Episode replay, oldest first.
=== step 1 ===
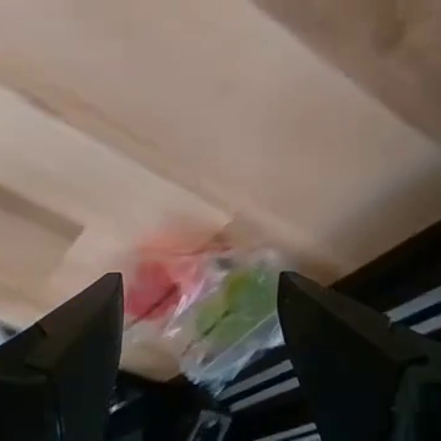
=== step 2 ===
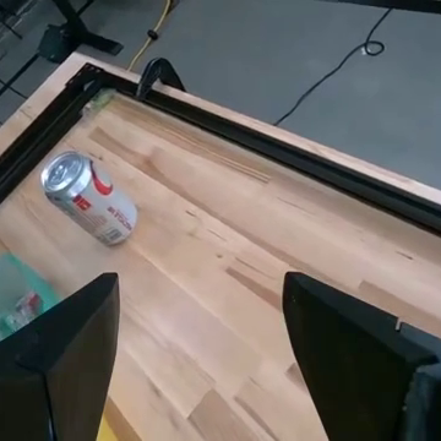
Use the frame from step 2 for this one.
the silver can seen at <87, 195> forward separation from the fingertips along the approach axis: 319 millimetres
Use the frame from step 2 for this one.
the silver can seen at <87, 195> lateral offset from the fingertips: 100 millimetres left
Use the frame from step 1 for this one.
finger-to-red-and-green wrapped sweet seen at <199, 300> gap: 52 millimetres
